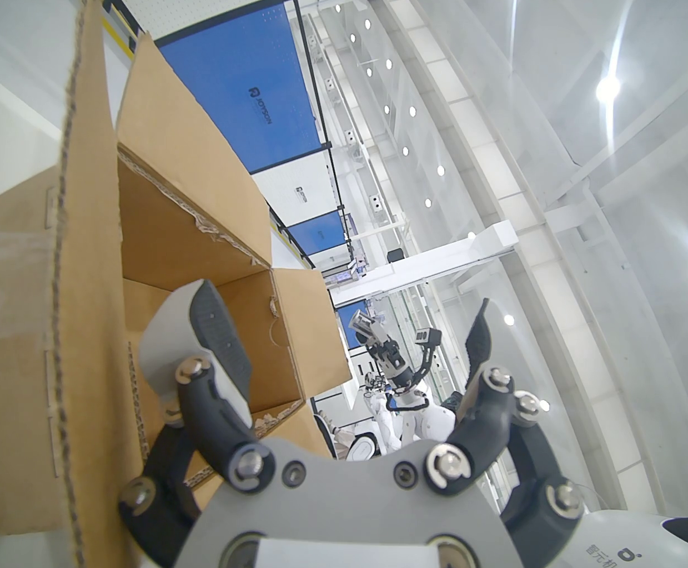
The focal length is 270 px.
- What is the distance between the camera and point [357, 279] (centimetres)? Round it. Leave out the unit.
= 598
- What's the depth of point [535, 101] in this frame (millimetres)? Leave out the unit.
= 4081
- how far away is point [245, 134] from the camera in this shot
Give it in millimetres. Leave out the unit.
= 2489
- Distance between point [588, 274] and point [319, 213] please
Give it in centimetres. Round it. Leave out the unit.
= 457
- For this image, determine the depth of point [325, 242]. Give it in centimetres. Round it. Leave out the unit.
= 486
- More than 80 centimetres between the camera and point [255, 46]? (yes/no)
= yes
